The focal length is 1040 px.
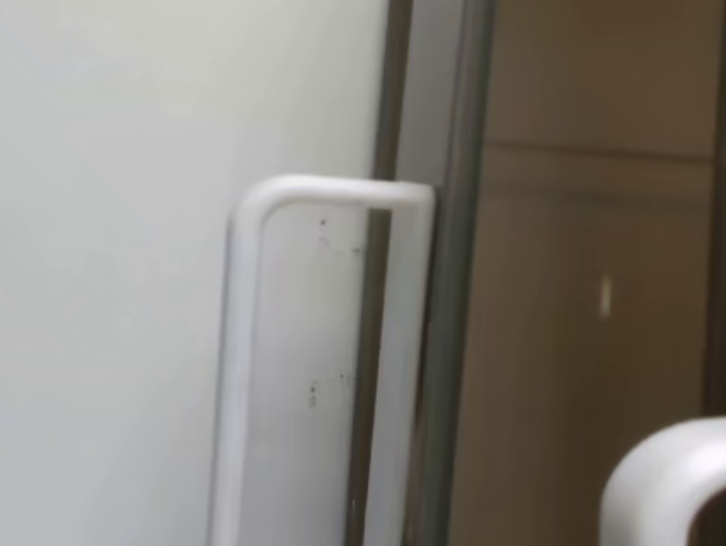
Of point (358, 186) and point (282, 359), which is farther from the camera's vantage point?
point (282, 359)

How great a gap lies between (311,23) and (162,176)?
1.95 inches

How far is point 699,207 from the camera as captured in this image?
262 millimetres

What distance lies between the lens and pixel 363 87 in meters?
0.248

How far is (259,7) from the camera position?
0.797 ft

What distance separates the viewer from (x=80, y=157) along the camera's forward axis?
242mm

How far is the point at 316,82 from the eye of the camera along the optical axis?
246 millimetres

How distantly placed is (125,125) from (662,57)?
129 millimetres

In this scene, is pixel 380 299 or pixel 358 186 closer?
pixel 358 186

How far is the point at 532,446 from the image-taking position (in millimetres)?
265

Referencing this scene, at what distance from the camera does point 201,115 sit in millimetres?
244

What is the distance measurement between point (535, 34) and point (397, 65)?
35mm

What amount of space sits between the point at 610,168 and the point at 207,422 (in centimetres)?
11.8

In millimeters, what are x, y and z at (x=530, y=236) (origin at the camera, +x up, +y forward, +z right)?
(9, 258, 42)

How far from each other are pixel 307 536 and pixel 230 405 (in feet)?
0.272

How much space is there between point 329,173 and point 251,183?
0.019 metres

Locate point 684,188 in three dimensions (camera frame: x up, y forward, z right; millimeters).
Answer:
(21, 261, 81)

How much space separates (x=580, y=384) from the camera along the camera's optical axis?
26.5 cm

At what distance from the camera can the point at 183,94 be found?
0.243 meters

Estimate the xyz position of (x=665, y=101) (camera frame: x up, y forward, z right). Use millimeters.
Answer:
(42, 258, 75)

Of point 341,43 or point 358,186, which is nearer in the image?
point 358,186
